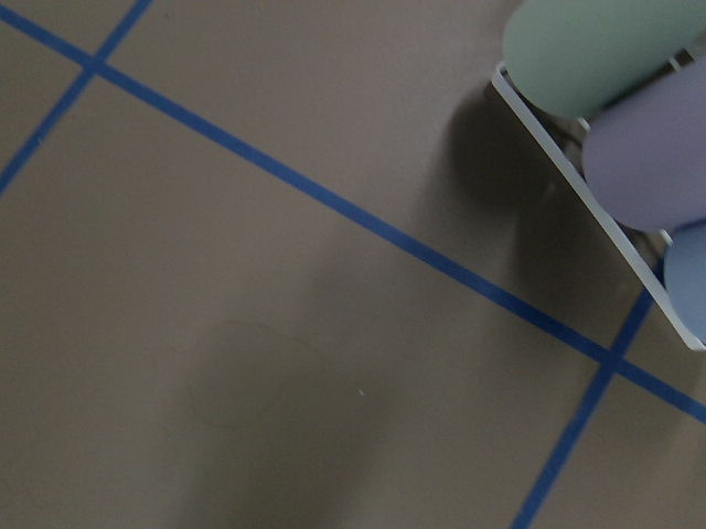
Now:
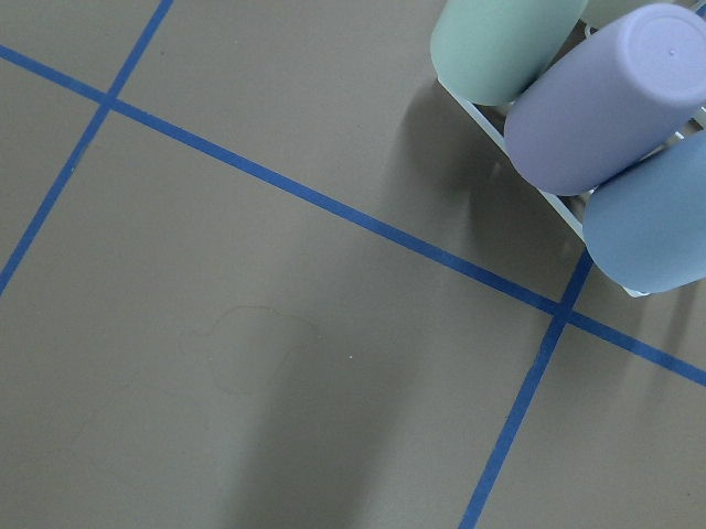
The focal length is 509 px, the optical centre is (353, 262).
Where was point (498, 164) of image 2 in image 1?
[553, 186]
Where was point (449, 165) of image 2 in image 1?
[494, 179]
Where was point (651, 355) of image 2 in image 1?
[705, 416]
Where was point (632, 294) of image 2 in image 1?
[691, 347]
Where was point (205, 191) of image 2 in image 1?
[204, 182]
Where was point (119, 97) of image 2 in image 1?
[108, 62]
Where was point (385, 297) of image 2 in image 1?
[410, 326]
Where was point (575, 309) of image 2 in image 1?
[625, 358]
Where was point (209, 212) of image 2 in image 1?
[207, 208]
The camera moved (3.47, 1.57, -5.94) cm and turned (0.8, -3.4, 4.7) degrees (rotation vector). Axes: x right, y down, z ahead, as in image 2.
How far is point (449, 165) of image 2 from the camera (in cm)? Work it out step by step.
Same point in image 1: (494, 179)
Lens distortion: small
Corrected for the turn = (494, 179) rotated by (-0.8, 3.4, -4.7) degrees = (520, 172)
Parallax in x = 520 − 449 = 71 px
Pixels from centre = 520 − 353 = 167 px
Depth = (focal length × move right − pixels from centre × move ahead) / parallax = (509 × 3.47 − 167 × (-5.94)) / 71 = (1766.23 − (-991.98)) / 71 = 2758.21 / 71 = 38.8 cm
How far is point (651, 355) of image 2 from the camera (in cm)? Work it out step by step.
Same point in image 1: (705, 416)
Lens distortion: small
Corrected for the turn = (705, 416) rotated by (-0.8, 3.4, -4.7) degrees = (766, 399)
Parallax in x = 766 − 651 = 115 px
Pixels from centre = 766 − 353 = 413 px
Depth = (focal length × move right − pixels from centre × move ahead) / parallax = (509 × 3.47 − 413 × (-5.94)) / 115 = (1766.23 − (-2453.22)) / 115 = 4219.45 / 115 = 36.7 cm
